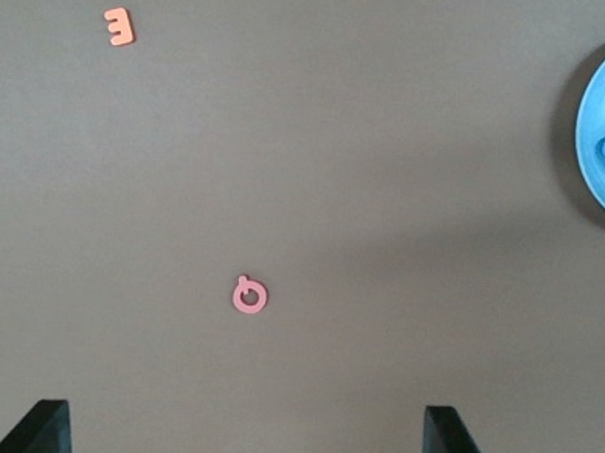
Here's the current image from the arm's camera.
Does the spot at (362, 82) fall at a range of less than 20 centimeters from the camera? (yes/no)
no
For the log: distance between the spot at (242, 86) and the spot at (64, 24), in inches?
Close to 6.9 inches.
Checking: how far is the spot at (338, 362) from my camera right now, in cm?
I'd say 61.3 centimeters.
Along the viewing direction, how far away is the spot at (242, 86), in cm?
Maybe 56.1 centimeters.
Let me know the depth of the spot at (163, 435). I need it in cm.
About 62.2 centimeters from the camera.
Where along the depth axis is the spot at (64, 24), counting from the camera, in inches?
Roughly 21.5 inches.
